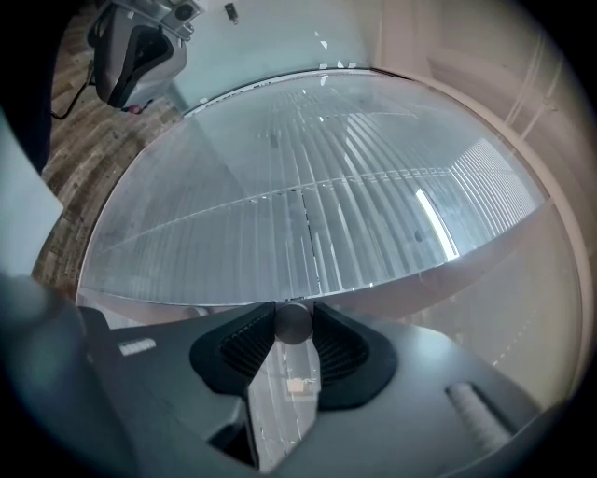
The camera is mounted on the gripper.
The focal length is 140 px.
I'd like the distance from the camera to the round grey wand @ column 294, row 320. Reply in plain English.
The distance from the camera to the round grey wand @ column 294, row 320 is 10.6cm.
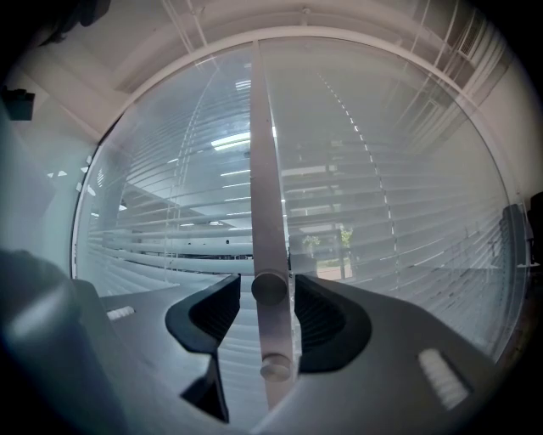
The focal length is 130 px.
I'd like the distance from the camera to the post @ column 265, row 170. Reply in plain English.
The distance from the camera to the post @ column 265, row 170 is 12.7cm.
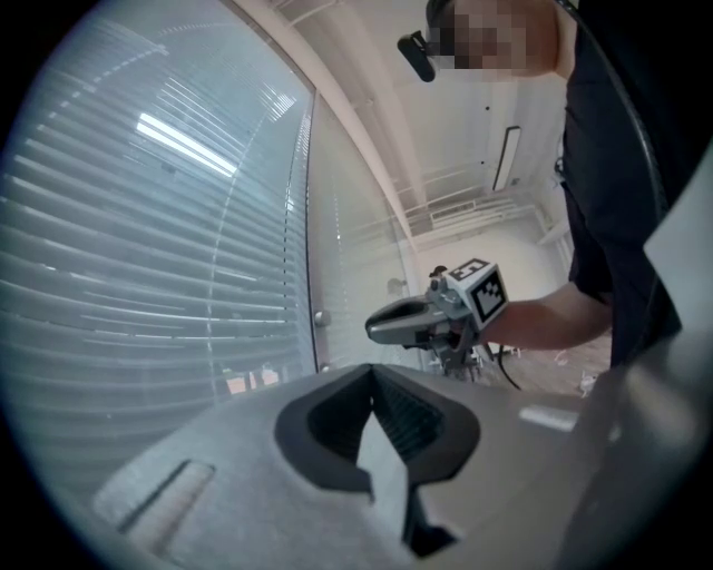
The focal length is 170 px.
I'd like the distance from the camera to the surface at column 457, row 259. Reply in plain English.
The distance from the camera to the surface at column 457, row 259 is 296.9cm.
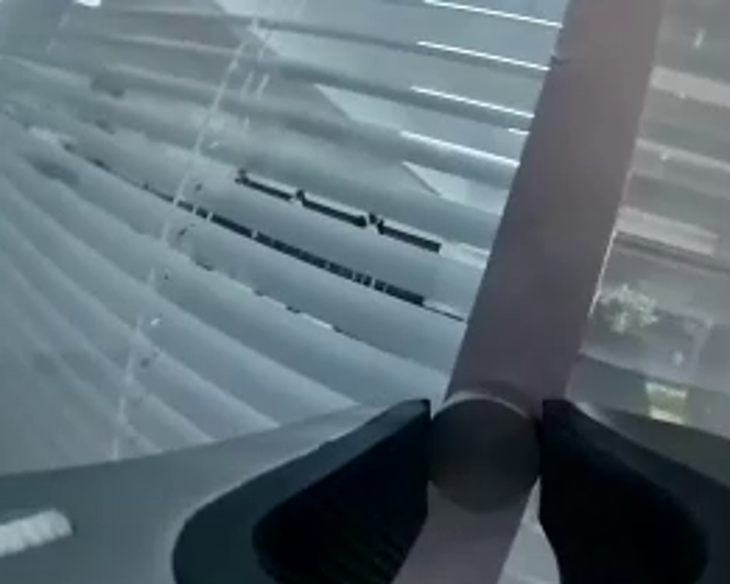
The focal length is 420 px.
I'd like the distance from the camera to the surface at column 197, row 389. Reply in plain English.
The distance from the camera to the surface at column 197, row 389 is 19.0cm.
